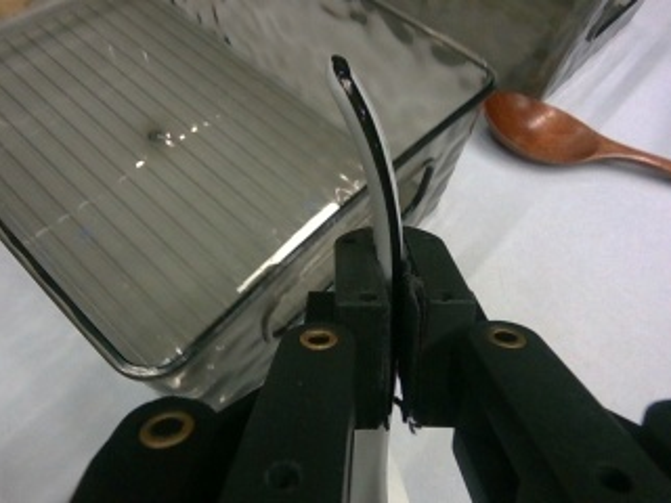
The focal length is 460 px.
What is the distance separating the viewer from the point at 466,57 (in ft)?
0.55

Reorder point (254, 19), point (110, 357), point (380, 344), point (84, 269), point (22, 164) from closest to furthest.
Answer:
1. point (380, 344)
2. point (110, 357)
3. point (84, 269)
4. point (22, 164)
5. point (254, 19)

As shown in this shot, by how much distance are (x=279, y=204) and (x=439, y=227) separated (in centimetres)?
7.7

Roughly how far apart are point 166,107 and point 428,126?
0.457ft

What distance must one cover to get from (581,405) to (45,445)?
0.18m

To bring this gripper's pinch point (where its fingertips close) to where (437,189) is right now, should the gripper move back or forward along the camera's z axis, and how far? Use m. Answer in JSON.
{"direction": "forward", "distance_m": 0.082}

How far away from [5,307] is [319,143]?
0.16 meters

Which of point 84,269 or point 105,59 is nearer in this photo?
point 84,269

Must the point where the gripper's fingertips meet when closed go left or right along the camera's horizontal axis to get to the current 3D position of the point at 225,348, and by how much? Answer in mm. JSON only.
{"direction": "left", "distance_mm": 40}

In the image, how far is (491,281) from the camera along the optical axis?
0.678ft

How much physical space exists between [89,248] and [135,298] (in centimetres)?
3.4

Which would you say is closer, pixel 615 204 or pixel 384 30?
pixel 384 30

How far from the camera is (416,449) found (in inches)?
6.64

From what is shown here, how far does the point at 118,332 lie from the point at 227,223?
0.214ft

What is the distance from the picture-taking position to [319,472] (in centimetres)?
4.9

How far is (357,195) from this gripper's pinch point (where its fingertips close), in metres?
0.02

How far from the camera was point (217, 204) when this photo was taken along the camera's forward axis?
0.22 meters

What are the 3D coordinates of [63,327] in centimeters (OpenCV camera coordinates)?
(-10.9, 3.1, 18.3)

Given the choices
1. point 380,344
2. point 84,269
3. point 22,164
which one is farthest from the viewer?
point 22,164

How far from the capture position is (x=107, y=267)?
0.643ft

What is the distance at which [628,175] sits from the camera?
0.24 meters

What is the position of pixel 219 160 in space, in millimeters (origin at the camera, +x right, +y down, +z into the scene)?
(-58, -46, 229)

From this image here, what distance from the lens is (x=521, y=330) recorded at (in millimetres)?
75

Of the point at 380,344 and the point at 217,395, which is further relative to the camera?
the point at 217,395

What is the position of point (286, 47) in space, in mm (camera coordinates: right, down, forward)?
(-26, -107, 238)

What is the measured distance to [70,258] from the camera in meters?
0.20

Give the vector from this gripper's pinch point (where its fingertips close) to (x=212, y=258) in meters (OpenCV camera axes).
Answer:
(-0.065, -0.004, 0.088)
